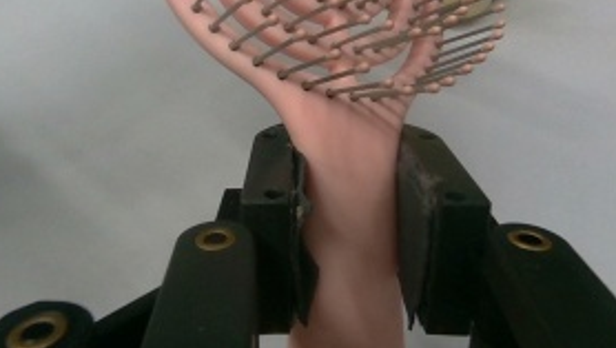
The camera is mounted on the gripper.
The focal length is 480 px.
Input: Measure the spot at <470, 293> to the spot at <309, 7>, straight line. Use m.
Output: 0.054 metres
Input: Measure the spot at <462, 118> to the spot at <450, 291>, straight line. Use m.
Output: 0.169 metres
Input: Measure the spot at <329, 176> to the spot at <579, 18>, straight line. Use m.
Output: 0.246 metres
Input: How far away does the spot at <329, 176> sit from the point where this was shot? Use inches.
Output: 3.6 inches
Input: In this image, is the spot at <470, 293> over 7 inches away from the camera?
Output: No
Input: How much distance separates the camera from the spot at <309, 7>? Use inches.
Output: 3.3 inches
